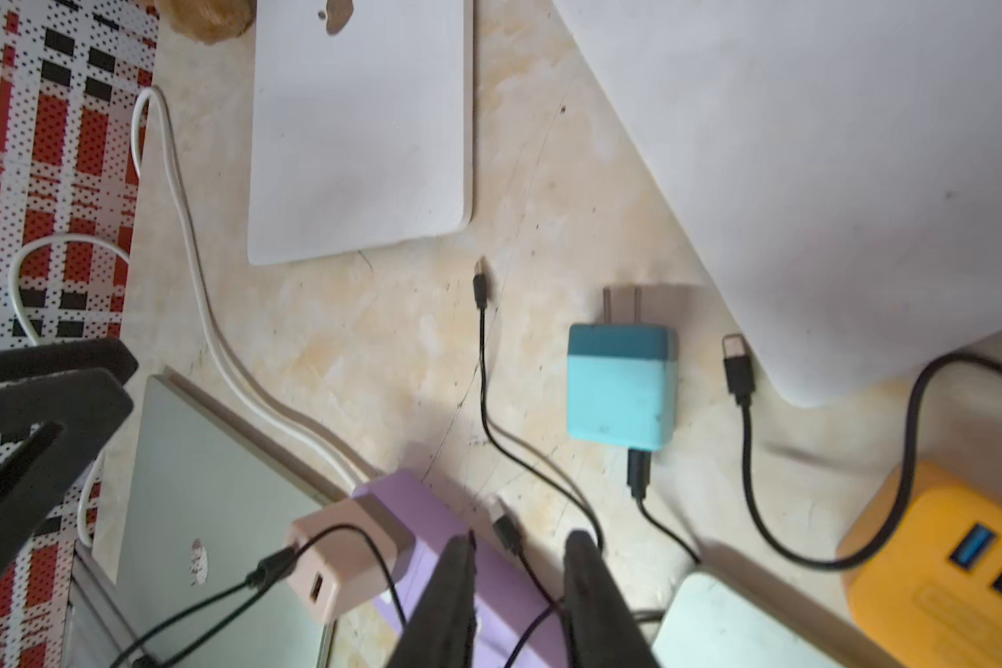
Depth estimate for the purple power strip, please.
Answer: About 9.2 inches
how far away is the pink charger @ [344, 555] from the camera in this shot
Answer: About 7.5 inches
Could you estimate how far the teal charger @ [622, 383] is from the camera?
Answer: About 6.9 inches
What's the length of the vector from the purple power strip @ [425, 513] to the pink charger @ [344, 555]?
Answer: About 2.0 inches
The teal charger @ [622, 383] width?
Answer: About 1.7 inches
